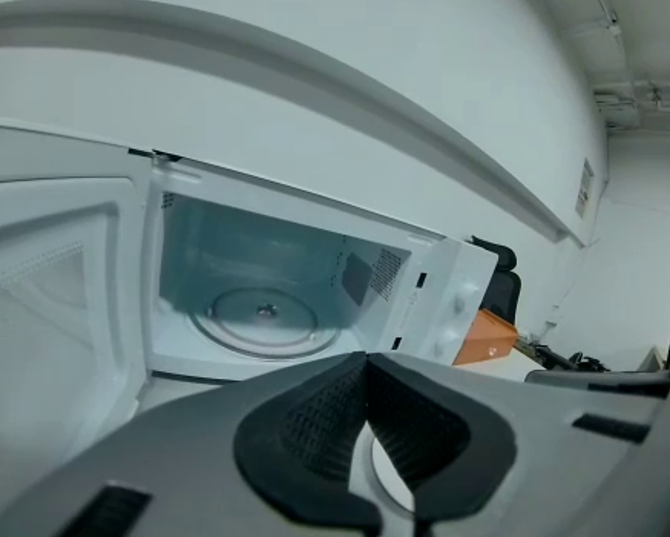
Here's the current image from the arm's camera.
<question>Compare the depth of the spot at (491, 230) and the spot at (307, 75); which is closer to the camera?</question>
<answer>The spot at (307, 75).</answer>
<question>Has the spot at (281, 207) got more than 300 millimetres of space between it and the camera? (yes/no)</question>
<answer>No.</answer>
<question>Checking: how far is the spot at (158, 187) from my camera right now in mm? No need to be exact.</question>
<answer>175 millimetres.</answer>
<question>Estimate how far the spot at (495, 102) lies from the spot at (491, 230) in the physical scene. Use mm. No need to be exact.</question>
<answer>805 millimetres.</answer>
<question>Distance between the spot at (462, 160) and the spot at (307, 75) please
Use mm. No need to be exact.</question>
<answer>899 millimetres.</answer>
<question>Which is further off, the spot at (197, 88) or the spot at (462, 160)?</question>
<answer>The spot at (462, 160).</answer>
